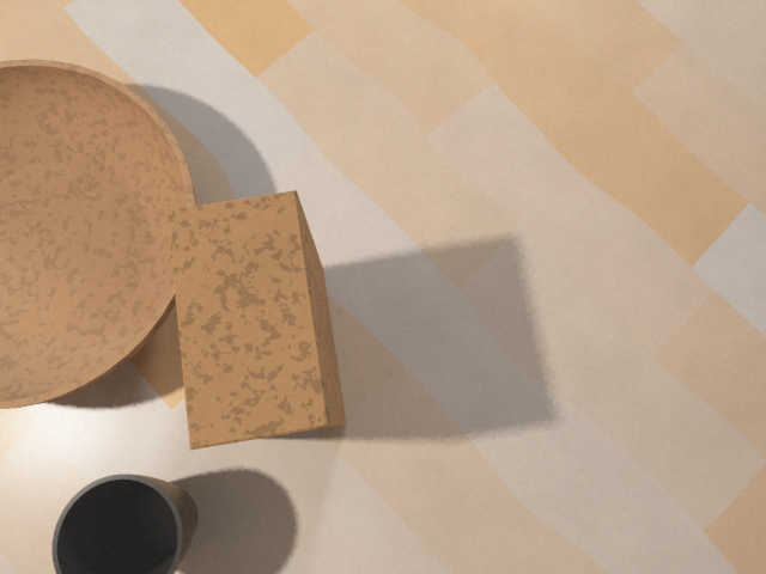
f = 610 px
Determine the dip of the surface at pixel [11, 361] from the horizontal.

36°

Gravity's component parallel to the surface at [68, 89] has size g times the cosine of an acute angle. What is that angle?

25°

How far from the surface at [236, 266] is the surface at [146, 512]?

157 millimetres

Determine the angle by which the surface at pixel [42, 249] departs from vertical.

90°

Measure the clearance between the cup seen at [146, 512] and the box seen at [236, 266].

31 millimetres

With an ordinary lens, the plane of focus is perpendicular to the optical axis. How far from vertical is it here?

78°

